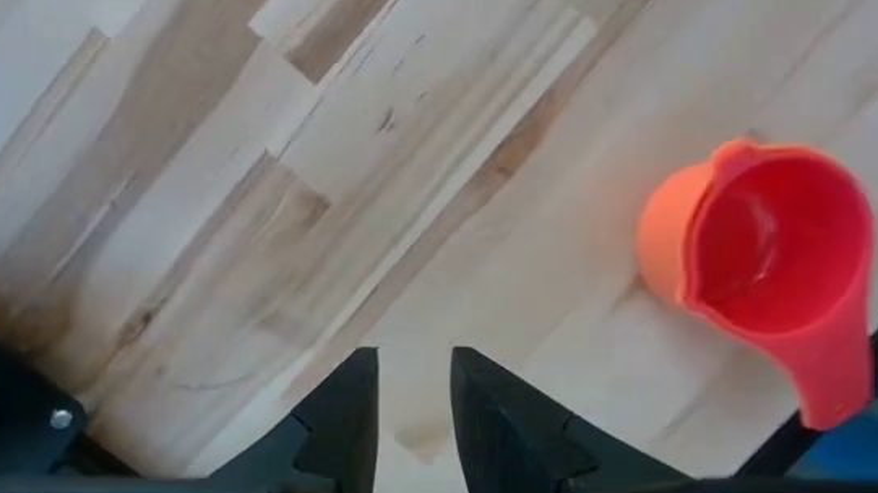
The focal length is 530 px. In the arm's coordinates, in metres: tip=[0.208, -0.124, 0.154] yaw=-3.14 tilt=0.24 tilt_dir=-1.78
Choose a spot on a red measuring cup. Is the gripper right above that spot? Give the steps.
Red measuring cup: pixel (755, 222)
Spot straight below the gripper: (376, 281)
Gap right in the image ~ 0.192 m
Gap up in the image ~ 0.031 m
Image right, in the arm's axes = (cos(yaw), sin(yaw)) = (cos(-3.14), sin(-3.14)) = (-1.000, -0.002)
Image up, in the arm's axes = (-sin(yaw), cos(yaw)) = (0.002, -1.000)
Move = gap right * image right + gap up * image up = 0.192 * (-1.000, -0.002) + 0.031 * (0.002, -1.000) = (-0.192, -0.031) m
New position = tip + move = (0.208, -0.124) + (-0.192, -0.031) = (0.016, -0.155) m
Distance to move = sqrt((-0.192)**2 + (-0.031)**2) = 0.194 m
Lined up (within 0.02 m)? 0.194 >= 0.02, so no
